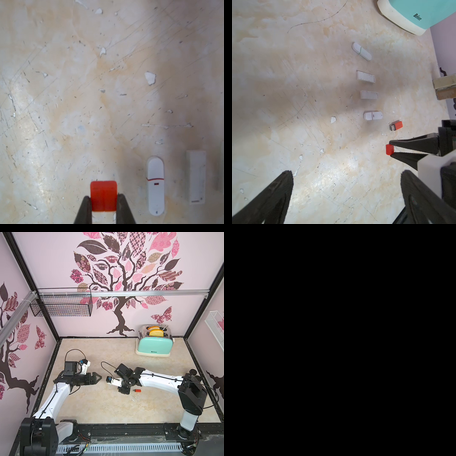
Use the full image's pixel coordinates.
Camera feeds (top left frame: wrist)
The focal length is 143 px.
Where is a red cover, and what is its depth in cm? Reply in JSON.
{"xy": [103, 190], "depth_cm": 9.0}
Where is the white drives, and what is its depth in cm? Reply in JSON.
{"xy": [156, 186], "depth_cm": 15.3}
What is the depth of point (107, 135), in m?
0.15
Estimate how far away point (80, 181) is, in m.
0.15
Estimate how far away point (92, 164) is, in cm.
15.4
